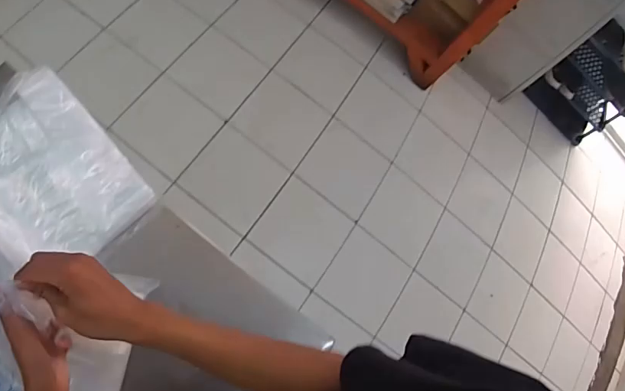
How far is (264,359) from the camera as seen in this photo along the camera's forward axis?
42.5cm

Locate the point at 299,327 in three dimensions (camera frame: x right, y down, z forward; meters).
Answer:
(-0.012, 0.194, 0.675)

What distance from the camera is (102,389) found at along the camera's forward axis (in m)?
0.543

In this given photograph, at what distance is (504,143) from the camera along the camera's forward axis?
2113mm

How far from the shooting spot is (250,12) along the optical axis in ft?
5.974

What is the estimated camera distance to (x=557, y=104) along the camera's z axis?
219.0cm

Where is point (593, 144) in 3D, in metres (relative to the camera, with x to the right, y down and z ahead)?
(1.712, -0.219, 2.440)

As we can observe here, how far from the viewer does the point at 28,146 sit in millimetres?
593

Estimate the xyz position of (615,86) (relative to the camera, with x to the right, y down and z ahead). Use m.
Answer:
(1.661, -0.474, 2.080)

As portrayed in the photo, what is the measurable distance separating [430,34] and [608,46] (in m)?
0.974

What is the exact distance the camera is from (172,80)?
1.646 meters

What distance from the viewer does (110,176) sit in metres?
0.625

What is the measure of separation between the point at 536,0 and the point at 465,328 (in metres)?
1.325

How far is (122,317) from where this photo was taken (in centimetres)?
40.4
